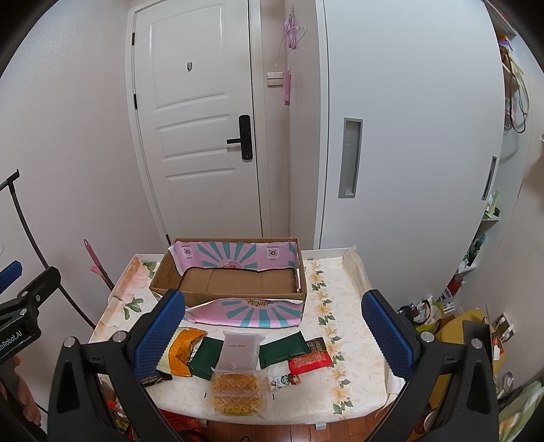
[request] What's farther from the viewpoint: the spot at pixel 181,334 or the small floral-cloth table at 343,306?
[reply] The small floral-cloth table at 343,306.
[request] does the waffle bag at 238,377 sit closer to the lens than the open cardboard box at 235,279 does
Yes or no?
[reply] Yes.
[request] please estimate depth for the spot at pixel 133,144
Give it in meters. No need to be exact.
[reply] Roughly 1.06 m.
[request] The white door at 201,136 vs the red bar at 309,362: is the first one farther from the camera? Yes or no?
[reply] Yes.
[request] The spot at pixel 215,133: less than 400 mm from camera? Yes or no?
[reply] No.
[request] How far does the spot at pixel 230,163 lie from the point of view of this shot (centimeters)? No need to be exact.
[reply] Roughly 121 cm.
